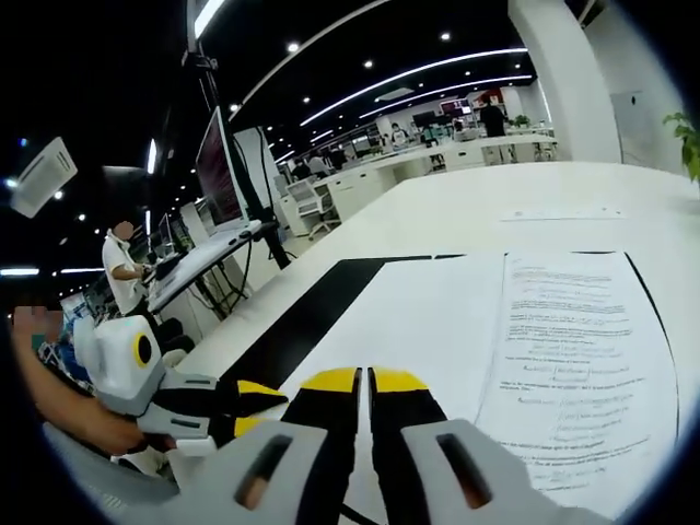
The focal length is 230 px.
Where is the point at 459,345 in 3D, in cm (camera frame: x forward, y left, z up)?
(17.3, -8.4, -6.4)

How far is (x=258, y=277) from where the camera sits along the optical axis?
1790 mm

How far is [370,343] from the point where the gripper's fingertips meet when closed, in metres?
0.096

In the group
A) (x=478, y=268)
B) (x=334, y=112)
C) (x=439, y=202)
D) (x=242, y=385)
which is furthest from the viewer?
(x=334, y=112)

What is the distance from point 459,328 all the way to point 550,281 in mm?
115

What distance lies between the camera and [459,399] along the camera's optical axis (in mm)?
130

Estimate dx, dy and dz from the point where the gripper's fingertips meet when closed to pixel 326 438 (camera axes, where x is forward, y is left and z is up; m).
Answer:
(-0.073, 0.013, 0.014)

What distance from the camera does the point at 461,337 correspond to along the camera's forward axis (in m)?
0.180

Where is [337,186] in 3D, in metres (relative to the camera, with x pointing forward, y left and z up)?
(2.734, 0.266, 1.017)

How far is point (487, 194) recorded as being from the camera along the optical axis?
0.489 meters

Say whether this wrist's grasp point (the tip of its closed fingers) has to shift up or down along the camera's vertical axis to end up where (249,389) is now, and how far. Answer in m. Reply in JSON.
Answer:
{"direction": "down", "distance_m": 0.050}

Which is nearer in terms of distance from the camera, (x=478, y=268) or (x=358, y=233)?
(x=478, y=268)

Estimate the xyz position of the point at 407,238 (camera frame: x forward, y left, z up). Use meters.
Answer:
(0.417, -0.089, 0.054)

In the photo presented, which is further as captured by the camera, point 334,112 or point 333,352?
point 334,112

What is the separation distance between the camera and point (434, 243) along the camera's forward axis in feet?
1.191

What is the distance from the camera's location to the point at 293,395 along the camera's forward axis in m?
0.191

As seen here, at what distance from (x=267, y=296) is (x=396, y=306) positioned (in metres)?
0.273

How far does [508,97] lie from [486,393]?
7184 millimetres

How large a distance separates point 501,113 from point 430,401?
4.608 m

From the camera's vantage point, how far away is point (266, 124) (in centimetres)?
428.2

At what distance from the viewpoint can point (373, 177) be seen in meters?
2.433

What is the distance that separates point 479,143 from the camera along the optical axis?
1750 mm

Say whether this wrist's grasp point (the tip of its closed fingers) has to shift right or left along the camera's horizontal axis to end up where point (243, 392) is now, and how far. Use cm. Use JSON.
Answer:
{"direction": "left", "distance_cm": 10.9}

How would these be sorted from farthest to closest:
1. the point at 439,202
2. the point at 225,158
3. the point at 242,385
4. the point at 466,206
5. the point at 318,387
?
the point at 439,202, the point at 466,206, the point at 225,158, the point at 242,385, the point at 318,387

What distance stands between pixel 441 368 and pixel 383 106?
6403 millimetres

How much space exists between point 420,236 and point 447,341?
258mm

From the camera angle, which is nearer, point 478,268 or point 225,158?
point 478,268
